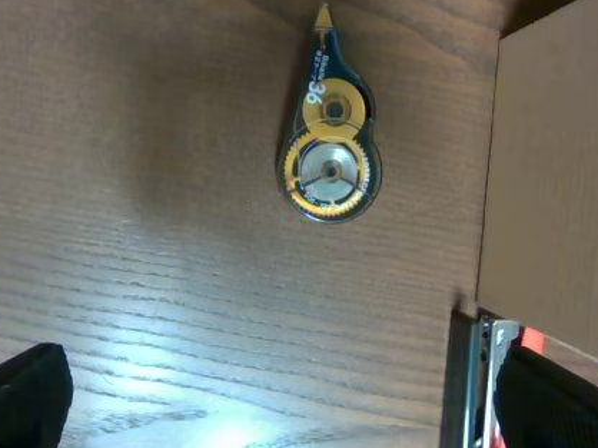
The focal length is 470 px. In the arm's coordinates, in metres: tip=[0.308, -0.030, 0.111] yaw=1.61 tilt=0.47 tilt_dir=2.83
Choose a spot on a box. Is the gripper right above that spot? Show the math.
Box: pixel (592, 185)
Where the gripper would land: (233, 276)
Offset right in the image ≈ 0.125 m
Offset up in the image ≈ 0.042 m
Image right, in the arm's axes = (cos(yaw), sin(yaw)) = (cos(1.61), sin(1.61)) = (-0.039, 0.999)
Image up, in the arm's axes = (-sin(yaw), cos(yaw)) = (-0.999, -0.039)
Move = offset right × image right + offset up × image up = 0.125 × (-0.039, 0.999) + 0.042 × (-0.999, -0.039) = (-0.047, 0.123) m
New position = tip + move = (0.308, -0.030) + (-0.047, 0.123) = (0.261, 0.093) m
Distance to move = √((-0.047)² + 0.123²) = 0.132 m
Lined up (within 0.02 m)? 0.132 ≥ 0.02, so no
